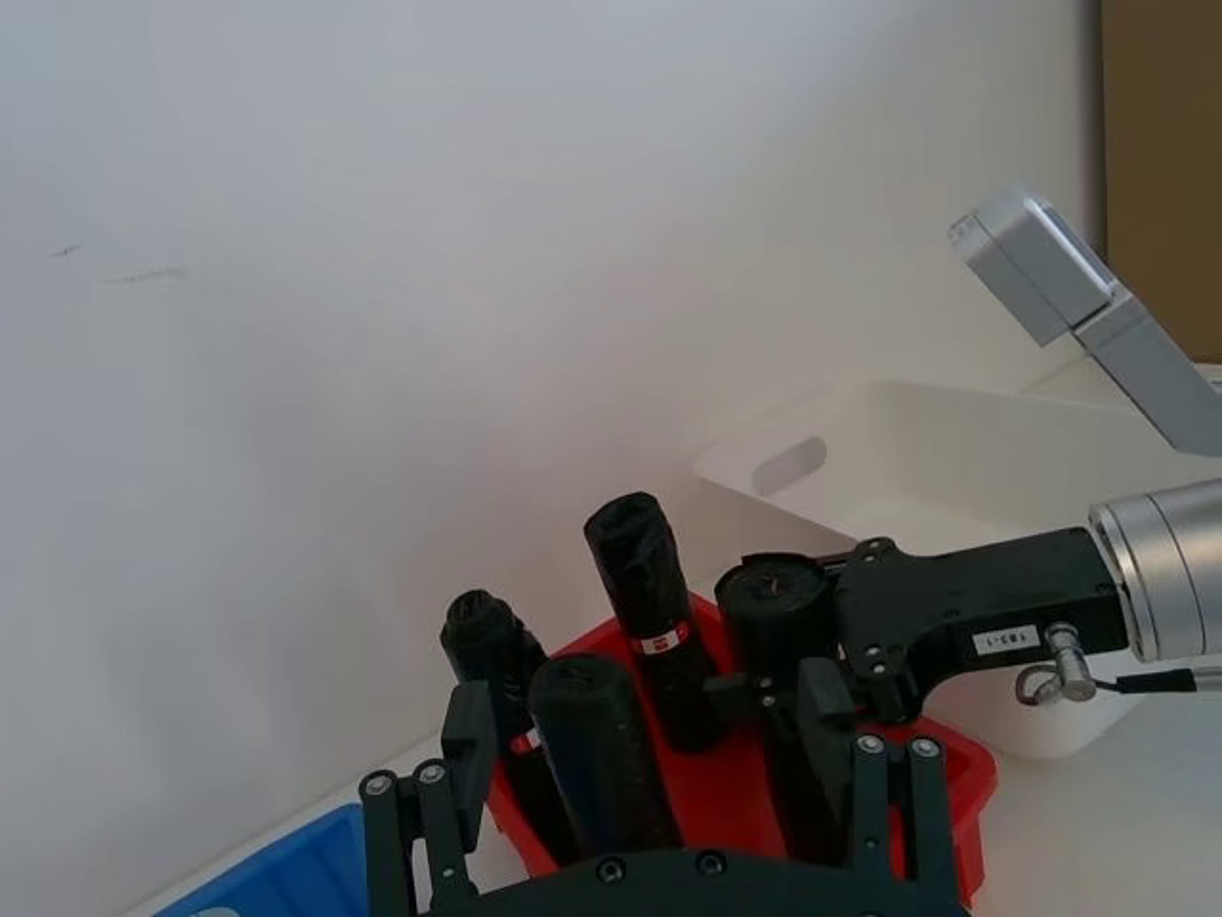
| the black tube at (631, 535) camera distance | 394mm. |
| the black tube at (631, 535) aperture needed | 38mm. |
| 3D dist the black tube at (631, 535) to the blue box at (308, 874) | 235mm. |
